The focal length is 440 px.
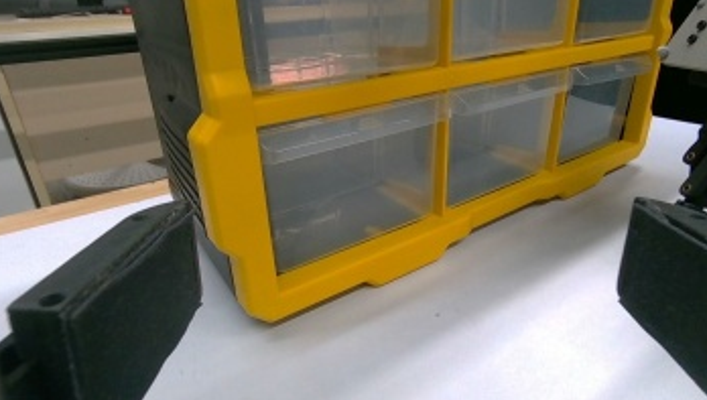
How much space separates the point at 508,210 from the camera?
0.319 m

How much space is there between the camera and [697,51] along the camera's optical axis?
229 mm

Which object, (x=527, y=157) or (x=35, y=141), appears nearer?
(x=527, y=157)

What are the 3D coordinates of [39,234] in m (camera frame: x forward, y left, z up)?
(0.333, 0.235, -0.026)

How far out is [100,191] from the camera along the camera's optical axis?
125.3 cm

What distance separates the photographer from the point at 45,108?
3.763ft

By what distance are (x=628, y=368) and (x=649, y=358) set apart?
14 mm

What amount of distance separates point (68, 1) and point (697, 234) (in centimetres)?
190.6

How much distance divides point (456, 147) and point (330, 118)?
0.104 m

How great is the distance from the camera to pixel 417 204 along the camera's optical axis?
27.7 cm

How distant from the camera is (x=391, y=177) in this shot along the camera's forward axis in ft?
0.845

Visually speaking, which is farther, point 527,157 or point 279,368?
point 527,157

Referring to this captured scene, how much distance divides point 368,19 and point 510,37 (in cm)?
11.2

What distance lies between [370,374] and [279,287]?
61 millimetres

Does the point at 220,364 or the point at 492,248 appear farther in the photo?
the point at 492,248

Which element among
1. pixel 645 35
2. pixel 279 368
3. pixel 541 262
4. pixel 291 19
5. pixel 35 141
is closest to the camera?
pixel 291 19

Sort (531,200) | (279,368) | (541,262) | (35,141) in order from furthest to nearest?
(35,141) → (531,200) → (541,262) → (279,368)

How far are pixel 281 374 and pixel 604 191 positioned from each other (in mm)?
305

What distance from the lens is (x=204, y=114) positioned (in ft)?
0.589

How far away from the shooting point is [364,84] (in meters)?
0.214

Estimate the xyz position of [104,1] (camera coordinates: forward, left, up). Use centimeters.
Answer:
(148.0, 84.3, 67.5)

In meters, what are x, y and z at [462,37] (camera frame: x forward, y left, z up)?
(0.249, -0.062, 0.093)

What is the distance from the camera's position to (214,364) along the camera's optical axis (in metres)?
0.213
